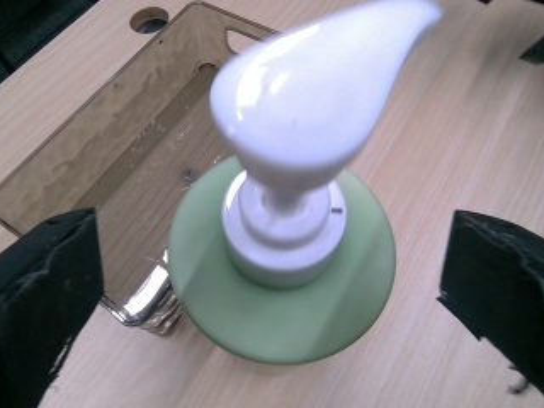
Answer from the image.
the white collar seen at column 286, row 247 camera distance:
0.103m
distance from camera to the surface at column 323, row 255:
0.109m
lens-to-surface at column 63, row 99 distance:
0.384m
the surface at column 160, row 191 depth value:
0.335m
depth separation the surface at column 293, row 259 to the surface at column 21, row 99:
0.278m
